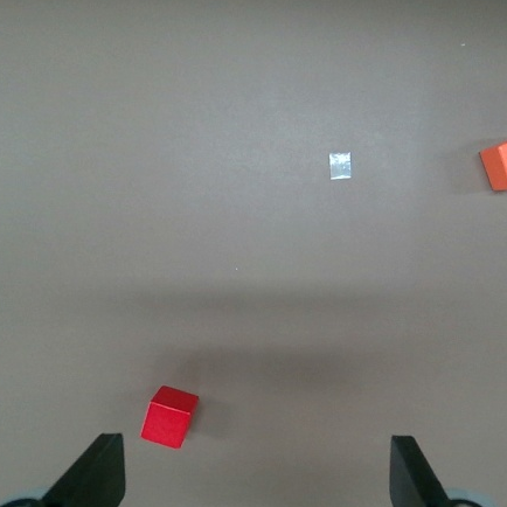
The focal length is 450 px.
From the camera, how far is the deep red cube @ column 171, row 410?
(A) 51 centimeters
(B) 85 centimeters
A

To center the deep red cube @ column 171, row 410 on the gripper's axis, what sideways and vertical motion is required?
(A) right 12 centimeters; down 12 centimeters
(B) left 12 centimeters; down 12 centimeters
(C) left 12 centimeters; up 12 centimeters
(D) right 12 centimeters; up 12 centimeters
B

